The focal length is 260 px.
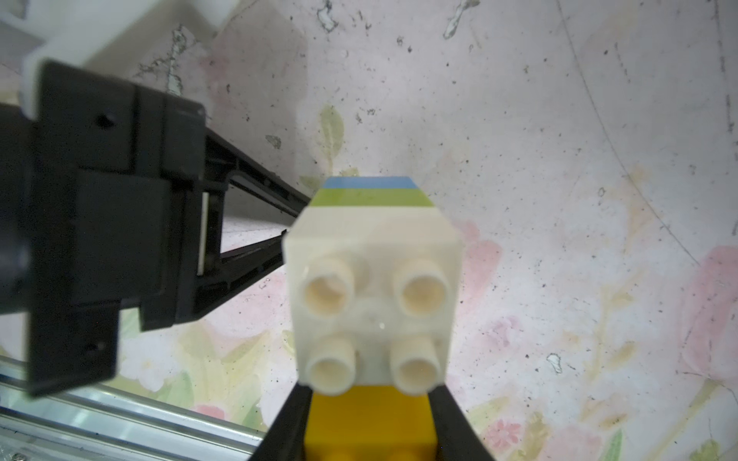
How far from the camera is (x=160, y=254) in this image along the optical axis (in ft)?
0.20

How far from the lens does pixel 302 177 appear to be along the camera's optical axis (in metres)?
0.15

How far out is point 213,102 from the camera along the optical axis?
141 mm

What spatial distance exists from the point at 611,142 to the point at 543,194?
0.04 meters

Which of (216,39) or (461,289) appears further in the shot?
(461,289)

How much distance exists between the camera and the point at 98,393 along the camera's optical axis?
0.633 feet

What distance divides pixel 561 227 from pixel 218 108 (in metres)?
0.21

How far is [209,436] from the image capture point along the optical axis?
20.5cm

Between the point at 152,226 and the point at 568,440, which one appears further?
the point at 568,440

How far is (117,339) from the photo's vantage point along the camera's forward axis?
5.9cm

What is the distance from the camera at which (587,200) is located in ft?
0.51

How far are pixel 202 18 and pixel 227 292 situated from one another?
0.10 m

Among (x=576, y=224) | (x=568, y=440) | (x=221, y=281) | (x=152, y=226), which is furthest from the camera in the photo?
(x=568, y=440)

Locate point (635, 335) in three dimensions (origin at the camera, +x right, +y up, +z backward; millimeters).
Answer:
(189, -70, -181)

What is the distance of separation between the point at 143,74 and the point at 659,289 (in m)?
0.34

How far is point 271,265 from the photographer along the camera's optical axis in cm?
12.2

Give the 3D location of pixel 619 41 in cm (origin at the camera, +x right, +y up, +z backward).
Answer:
(13.1, 9.0, -13.3)
